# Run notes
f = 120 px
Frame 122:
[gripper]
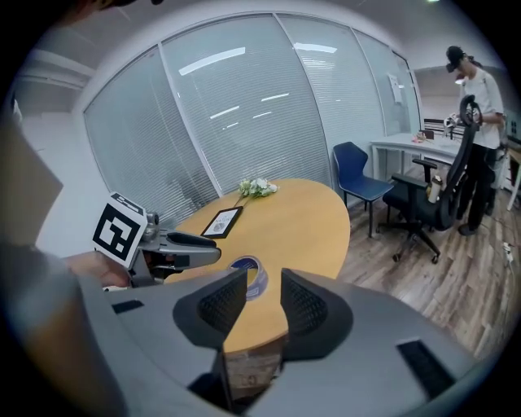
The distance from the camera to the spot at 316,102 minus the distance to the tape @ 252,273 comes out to 56.5 centimetres.
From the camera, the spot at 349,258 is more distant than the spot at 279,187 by 16.9 centimetres.
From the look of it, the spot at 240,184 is 81.4 centimetres from the camera.
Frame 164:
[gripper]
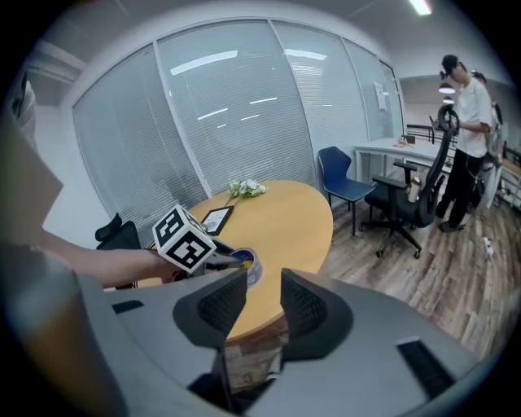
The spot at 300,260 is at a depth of 27.5 centimetres.
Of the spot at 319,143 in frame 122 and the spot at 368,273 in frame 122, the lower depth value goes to the spot at 368,273 in frame 122.
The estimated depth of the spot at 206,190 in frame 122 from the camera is 100.1 centimetres.
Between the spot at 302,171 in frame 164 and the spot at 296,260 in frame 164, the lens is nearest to the spot at 296,260 in frame 164.
